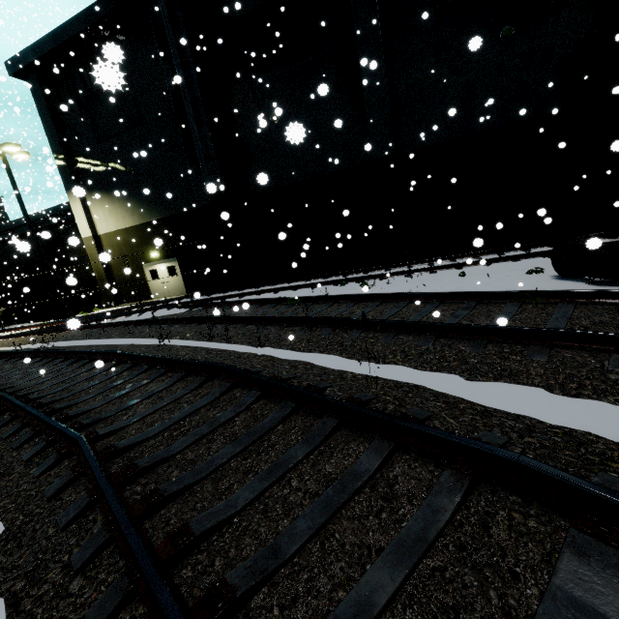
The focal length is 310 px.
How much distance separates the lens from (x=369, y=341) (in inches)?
225

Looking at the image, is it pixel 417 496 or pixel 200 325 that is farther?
pixel 200 325

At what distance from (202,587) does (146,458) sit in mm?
1742

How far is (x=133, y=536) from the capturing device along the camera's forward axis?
2.17 m

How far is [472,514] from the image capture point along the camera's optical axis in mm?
2160

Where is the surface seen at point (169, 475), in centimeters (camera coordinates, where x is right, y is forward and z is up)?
(-143, 316, -169)

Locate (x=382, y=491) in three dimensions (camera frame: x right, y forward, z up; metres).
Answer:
(0.59, 2.49, -1.46)

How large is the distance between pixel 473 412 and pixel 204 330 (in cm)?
771

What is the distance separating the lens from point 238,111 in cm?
1609

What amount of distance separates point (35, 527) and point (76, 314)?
947 inches

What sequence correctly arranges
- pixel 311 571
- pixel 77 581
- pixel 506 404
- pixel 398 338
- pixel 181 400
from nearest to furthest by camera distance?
pixel 311 571
pixel 77 581
pixel 506 404
pixel 181 400
pixel 398 338

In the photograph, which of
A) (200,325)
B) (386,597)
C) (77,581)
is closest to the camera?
(386,597)

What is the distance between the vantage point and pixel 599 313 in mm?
4953

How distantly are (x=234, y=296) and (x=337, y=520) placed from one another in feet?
39.3

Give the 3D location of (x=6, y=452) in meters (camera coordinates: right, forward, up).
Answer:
(-4.29, 4.38, -2.02)

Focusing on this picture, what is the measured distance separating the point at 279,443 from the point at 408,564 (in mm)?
1732

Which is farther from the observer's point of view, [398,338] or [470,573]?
[398,338]

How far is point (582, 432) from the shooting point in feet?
9.09

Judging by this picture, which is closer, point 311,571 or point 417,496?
point 311,571

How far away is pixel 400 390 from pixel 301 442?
153 cm

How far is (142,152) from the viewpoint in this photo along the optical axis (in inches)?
329

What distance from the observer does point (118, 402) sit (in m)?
5.21

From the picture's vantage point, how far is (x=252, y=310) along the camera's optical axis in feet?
34.7
